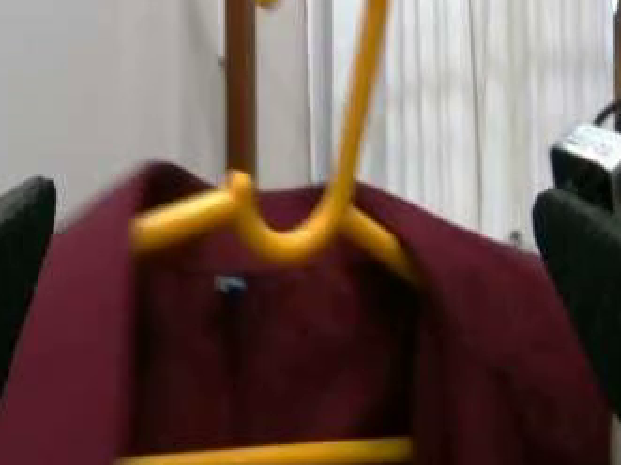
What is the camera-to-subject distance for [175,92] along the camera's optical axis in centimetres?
92.5

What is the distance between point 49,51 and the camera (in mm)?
726

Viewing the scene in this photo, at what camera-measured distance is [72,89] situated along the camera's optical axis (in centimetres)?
75.4

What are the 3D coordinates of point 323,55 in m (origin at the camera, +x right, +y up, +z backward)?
(0.024, 0.281, -1.291)

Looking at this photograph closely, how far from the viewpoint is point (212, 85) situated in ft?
3.294

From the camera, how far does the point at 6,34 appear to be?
0.675 metres

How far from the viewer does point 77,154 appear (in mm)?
761

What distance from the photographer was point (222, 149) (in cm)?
101.9

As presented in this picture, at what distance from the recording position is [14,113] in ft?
2.239

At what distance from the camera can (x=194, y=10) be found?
3.175 feet
